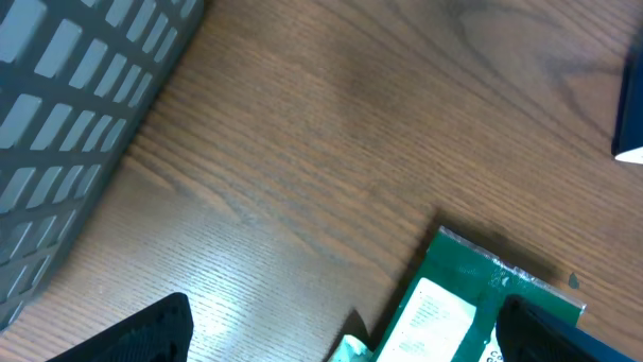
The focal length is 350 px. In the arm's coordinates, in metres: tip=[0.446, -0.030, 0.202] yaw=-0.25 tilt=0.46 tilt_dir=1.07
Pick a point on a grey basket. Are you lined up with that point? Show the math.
Grey basket: at (90, 51)
Going straight down, the gripper lands at: (311, 227)
Offset right in the picture ≈ -0.113 m
Offset up in the picture ≈ 0.100 m
Picture right, in the arm's axes = (cos(yaw), sin(yaw)) = (cos(-0.25), sin(-0.25)) = (0.969, -0.247)
Picture up, in the arm's axes = (-sin(yaw), cos(yaw)) = (0.247, 0.969)
Move = offset right × picture right + offset up × picture up = -0.113 × (0.969, -0.247) + 0.100 × (0.247, 0.969) = (-0.085, 0.125) m
New position = tip + move = (0.446, -0.030) + (-0.085, 0.125) = (0.361, 0.095) m
Distance to move = √((-0.085)² + 0.125²) = 0.151 m
Lined up (within 0.02 m)? 0.151 ≥ 0.02, so no
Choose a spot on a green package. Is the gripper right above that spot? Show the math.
Green package: at (437, 348)
Going straight down, the gripper lands at: (311, 227)
Offset right in the picture ≈ 0.099 m
Offset up in the picture ≈ -0.092 m
Picture right, in the arm's axes = (cos(yaw), sin(yaw)) = (cos(-0.25), sin(-0.25)) = (0.969, -0.247)
Picture up, in the arm's axes = (-sin(yaw), cos(yaw)) = (0.247, 0.969)
Move = offset right × picture right + offset up × picture up = 0.099 × (0.969, -0.247) + (-0.092) × (0.247, 0.969) = (0.073, -0.114) m
New position = tip + move = (0.446, -0.030) + (0.073, -0.114) = (0.519, -0.144) m
Distance to move = √(0.073² + (-0.114)²) = 0.135 m
Lined up (within 0.02 m)? 0.135 ≥ 0.02, so no
